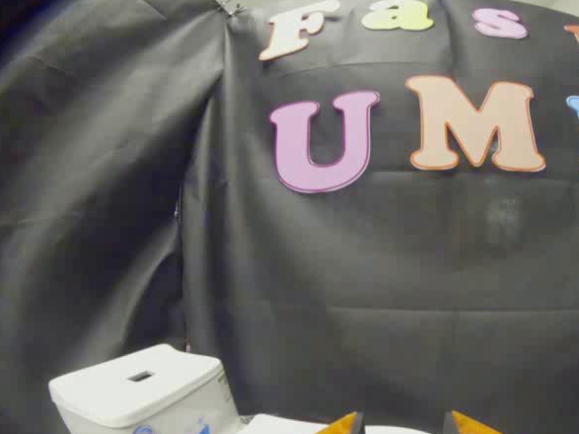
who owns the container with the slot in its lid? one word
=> unknown
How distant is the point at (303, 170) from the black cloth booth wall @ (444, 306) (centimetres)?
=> ~49.4 cm
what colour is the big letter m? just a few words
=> peach with an orange edge
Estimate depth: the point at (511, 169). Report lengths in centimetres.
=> ~58.7 cm
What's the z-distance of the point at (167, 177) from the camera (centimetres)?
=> ~84.7 cm
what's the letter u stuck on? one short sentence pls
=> the letter u is on the dark cloth backdrop.
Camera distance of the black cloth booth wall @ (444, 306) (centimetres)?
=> ~56.6 cm
